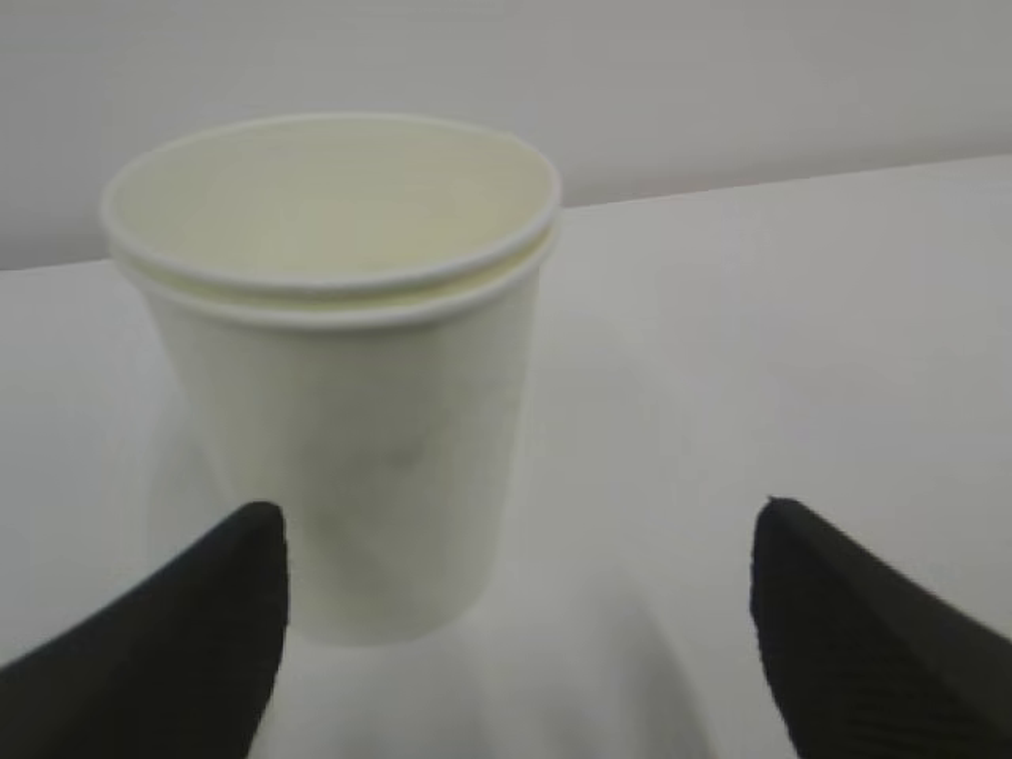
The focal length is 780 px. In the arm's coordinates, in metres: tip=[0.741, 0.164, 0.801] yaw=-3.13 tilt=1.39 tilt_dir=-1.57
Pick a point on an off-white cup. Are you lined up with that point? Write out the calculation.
Off-white cup: at (310, 309)
Spot straight below the gripper: (506, 725)
Offset right in the picture ≈ -0.031 m
Offset up in the picture ≈ 0.006 m
Picture right, in the arm's axes = (cos(yaw), sin(yaw)) = (cos(-3.13), sin(-3.13)) = (-1.000, -0.012)
Picture up, in the arm's axes = (-sin(yaw), cos(yaw)) = (0.012, -1.000)
Move = offset right * picture right + offset up * picture up = -0.031 * (-1.000, -0.012) + 0.006 * (0.012, -1.000) = (0.031, -0.006) m
New position = tip + move = (0.741, 0.164) + (0.031, -0.006) = (0.772, 0.158) m
Distance to move = sqrt(0.031^2 + (-0.006)^2) = 0.032 m
Lined up (within 0.02 m)? 0.032 >= 0.02, so no
